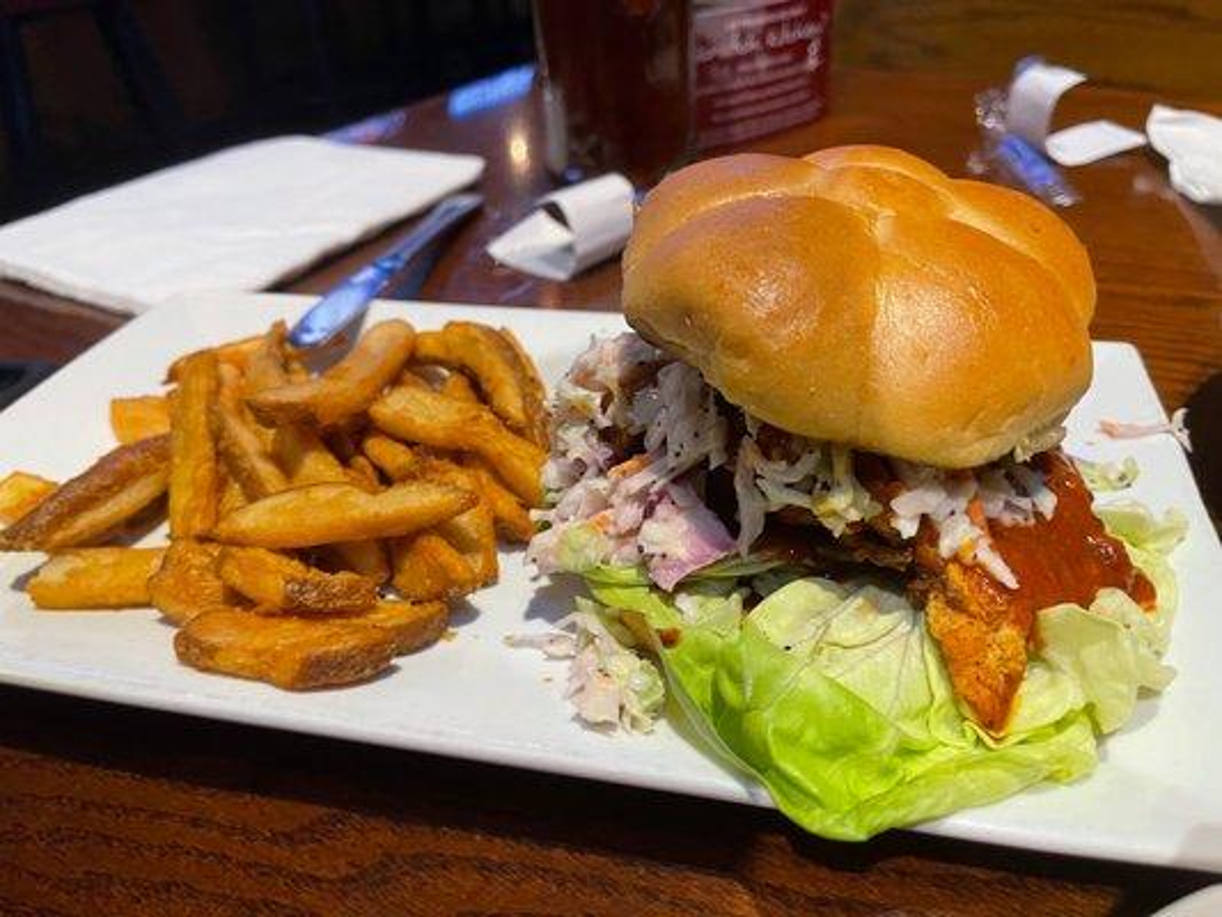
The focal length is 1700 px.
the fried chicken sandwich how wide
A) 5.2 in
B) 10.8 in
A
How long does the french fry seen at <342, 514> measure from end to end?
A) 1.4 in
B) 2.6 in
B
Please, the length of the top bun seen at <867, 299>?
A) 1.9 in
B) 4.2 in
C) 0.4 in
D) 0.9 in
B
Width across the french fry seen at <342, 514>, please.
0.5 in.
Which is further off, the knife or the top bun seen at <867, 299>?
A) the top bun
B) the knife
B
